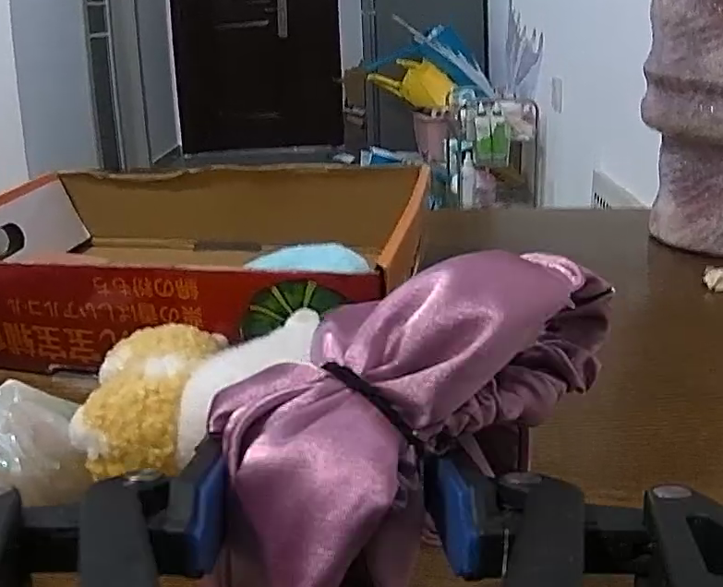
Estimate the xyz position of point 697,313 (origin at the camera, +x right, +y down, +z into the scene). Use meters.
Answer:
(0.221, 0.013, 0.414)

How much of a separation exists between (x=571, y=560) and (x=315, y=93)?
4.78 meters

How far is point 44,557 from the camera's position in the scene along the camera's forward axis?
3.35 inches

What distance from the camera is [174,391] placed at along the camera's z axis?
23.4 centimetres

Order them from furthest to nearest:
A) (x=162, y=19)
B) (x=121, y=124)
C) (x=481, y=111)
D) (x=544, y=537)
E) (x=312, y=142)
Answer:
(x=312, y=142) → (x=162, y=19) → (x=121, y=124) → (x=481, y=111) → (x=544, y=537)

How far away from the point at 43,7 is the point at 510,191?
220.6cm

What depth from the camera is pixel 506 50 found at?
2.45 meters

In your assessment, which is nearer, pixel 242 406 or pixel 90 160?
pixel 242 406

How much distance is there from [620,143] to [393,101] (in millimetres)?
1766

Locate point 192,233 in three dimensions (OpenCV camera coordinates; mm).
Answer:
(-139, -49, 557)

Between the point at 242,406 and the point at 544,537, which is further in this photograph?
the point at 242,406

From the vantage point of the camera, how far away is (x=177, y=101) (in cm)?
465.9

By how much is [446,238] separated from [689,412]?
0.29 meters

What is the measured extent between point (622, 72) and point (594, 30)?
222 millimetres

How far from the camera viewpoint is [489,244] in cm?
55.2

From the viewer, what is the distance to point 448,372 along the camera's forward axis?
0.12m

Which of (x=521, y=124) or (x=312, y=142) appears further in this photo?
(x=312, y=142)

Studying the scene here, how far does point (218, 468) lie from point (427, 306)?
0.159 feet

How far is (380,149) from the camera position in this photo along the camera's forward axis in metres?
3.17

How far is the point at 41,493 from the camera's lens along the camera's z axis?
220 mm

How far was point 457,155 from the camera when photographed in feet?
7.10

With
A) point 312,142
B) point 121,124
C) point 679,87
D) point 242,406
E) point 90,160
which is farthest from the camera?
point 312,142

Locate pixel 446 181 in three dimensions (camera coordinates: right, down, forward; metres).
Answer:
(0.292, -0.384, 2.333)
